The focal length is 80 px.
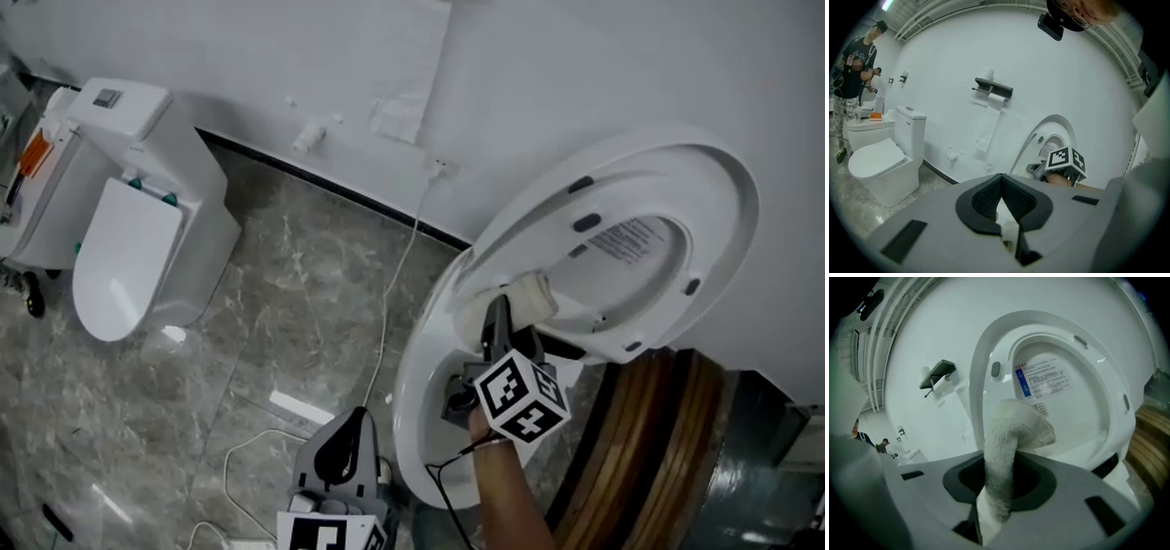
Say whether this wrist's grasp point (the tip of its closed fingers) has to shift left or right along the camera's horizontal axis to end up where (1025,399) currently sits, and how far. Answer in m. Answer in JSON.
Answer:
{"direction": "right", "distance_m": 0.075}

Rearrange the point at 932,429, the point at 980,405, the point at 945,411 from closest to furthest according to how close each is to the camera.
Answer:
1. the point at 980,405
2. the point at 945,411
3. the point at 932,429

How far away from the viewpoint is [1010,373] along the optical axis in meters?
0.16

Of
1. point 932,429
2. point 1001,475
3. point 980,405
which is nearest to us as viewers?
point 1001,475

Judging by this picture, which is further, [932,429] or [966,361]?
[932,429]

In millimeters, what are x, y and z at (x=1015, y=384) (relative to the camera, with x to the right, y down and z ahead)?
(41, -73, 205)

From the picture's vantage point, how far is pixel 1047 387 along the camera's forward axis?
0.610 feet

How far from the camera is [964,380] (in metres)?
0.41

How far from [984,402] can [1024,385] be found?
115mm

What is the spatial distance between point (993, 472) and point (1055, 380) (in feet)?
0.78

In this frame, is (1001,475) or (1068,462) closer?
(1001,475)

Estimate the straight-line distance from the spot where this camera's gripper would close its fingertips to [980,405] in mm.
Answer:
98

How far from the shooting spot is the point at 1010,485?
0.07 m

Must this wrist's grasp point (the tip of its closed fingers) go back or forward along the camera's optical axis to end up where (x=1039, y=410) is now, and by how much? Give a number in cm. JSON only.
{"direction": "forward", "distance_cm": 8.8}

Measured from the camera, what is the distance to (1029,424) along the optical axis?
0.279 feet

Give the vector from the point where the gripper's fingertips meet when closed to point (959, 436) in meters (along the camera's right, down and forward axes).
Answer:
(-0.288, 0.127, 0.439)

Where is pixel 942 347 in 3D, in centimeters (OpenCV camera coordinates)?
(-38.0, -42.5, 37.8)

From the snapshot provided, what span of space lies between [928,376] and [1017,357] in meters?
0.48

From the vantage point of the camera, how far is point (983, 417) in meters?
0.16

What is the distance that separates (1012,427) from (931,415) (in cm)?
76.9

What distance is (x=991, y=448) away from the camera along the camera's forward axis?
3.08 inches

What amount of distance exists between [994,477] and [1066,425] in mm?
215

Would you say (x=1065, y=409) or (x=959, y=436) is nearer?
(x=1065, y=409)

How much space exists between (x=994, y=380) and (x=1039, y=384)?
11.7cm

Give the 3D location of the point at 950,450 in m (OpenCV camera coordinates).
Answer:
(-0.460, 0.355, 0.638)

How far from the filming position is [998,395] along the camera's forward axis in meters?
0.16

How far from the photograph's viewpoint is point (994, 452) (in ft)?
0.25
